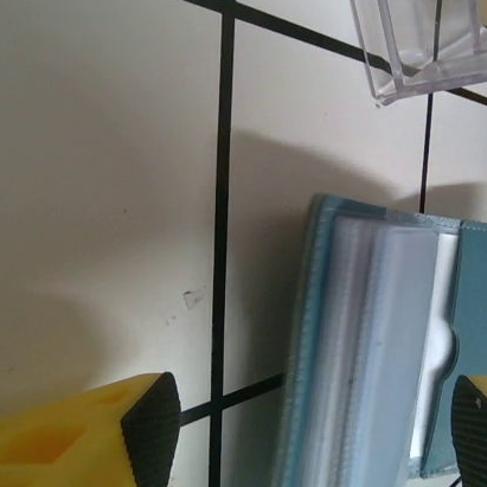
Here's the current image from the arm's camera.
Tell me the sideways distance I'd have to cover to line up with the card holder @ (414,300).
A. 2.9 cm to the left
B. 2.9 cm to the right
B
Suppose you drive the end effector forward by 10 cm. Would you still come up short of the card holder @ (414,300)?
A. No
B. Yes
A
